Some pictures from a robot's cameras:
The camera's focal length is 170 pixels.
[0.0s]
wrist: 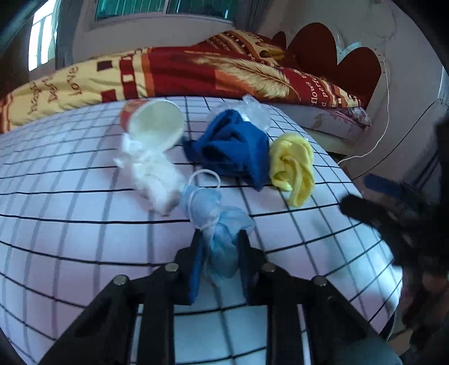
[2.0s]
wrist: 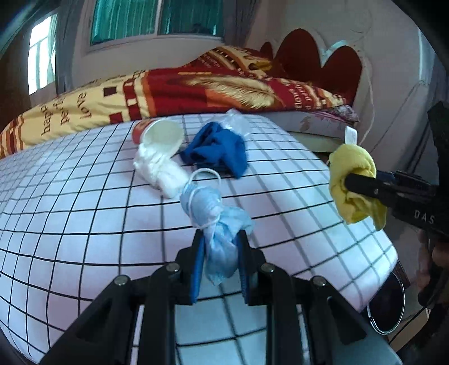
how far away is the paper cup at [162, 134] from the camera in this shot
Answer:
roughly 25.0 centimeters
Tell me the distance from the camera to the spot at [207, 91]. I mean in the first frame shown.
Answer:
roughly 38.4 centimeters
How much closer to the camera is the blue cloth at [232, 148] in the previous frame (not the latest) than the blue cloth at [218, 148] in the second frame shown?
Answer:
6.4 centimeters
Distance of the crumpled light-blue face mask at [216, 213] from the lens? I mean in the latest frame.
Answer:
roughly 11.0 centimeters
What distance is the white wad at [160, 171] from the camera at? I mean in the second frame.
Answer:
roughly 20.3 centimeters
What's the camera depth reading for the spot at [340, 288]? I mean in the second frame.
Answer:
roughly 12.3 centimeters
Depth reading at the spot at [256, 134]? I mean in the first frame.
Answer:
roughly 18.4 centimeters
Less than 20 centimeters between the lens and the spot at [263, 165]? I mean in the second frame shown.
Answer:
no
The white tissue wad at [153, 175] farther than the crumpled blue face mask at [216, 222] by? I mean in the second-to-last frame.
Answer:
roughly 3.4 centimeters
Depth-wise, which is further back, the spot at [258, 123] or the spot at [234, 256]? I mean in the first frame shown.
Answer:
the spot at [258, 123]
